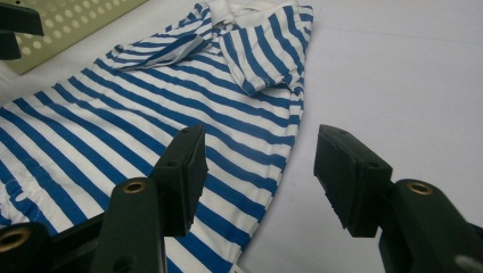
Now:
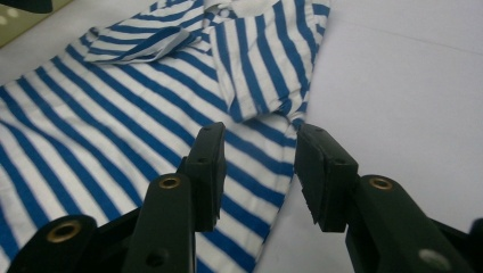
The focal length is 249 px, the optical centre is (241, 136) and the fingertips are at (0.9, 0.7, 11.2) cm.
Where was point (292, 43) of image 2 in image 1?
[287, 40]
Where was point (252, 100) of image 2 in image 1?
[260, 77]
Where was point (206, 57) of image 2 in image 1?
[217, 57]
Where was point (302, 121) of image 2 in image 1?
[302, 89]
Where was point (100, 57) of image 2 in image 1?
[126, 64]
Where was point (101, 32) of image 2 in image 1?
[126, 47]
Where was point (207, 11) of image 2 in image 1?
[215, 27]
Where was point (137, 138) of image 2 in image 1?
[164, 115]
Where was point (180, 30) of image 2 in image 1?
[196, 36]
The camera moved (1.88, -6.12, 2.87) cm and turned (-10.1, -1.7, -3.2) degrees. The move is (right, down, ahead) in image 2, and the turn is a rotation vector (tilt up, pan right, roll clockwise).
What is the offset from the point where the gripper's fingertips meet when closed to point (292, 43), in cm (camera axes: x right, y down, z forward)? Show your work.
In image 1: (287, 40)
Lens distortion: small
Without the rotation = (287, 40) rotated by (10.1, 1.7, 3.2) degrees = (306, -12)
Shift in y = -12 - 43 = -55 px
Pixels from centre = -12 - 136 = -148 px
Depth = (focal length × move down - pixels from centre × move ahead) / shift = (249 × (-6.12) - (-148) × 2.87) / (-55) = (-1523.88 - (-424.76)) / (-55) = -1099.12 / (-55) = 20.0 cm
Right of the camera = (x - centre x) × depth / focal length = (292 - 241) × 20.0 / 249 = 4.1 cm
Down from the camera = (y - centre y) × depth / focal length = (43 - 136) × 20.0 / 249 = -7.5 cm
From the fingertips = (right, down, depth) - fingertips = (4.1, -7.5, 20.0) - (0.9, 0.7, 11.2) = (3.2, -8.2, 8.8) cm
Between the fingers? no
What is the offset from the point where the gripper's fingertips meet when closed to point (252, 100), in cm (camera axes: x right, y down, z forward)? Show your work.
In image 1: (260, 77)
Lens distortion: small
Without the rotation = (260, 77) rotated by (10.1, 1.7, 3.2) degrees = (274, 29)
Shift in y = 29 - 100 = -71 px
Pixels from centre = 29 - 136 = -107 px
Depth = (focal length × move down - pixels from centre × move ahead) / shift = (249 × (-6.12) - (-107) × 2.87) / (-71) = (-1523.88 - (-307.09)) / (-71) = -1216.79 / (-71) = 17.1 cm
Right of the camera = (x - centre x) × depth / focal length = (252 - 241) × 17.1 / 249 = 0.8 cm
Down from the camera = (y - centre y) × depth / focal length = (100 - 136) × 17.1 / 249 = -2.5 cm
From the fingertips = (right, down, depth) - fingertips = (0.8, -2.5, 17.1) - (0.9, 0.7, 11.2) = (-0.1, -3.2, 5.9) cm
Between the fingers? no
